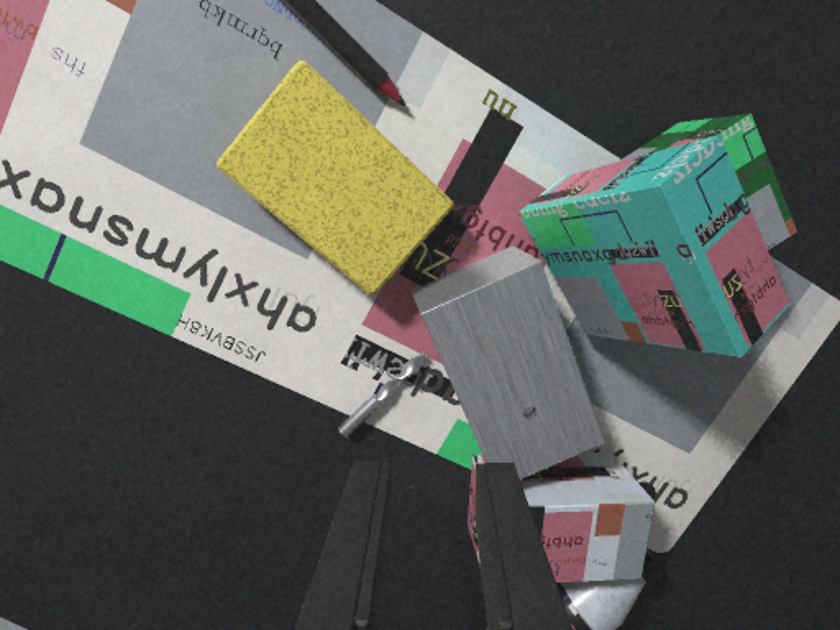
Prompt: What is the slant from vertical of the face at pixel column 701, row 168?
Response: 70 deg

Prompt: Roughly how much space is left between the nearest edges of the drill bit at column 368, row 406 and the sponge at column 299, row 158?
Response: 5 centimetres

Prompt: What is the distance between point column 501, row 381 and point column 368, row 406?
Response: 9 centimetres

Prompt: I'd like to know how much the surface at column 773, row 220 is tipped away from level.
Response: 0 deg

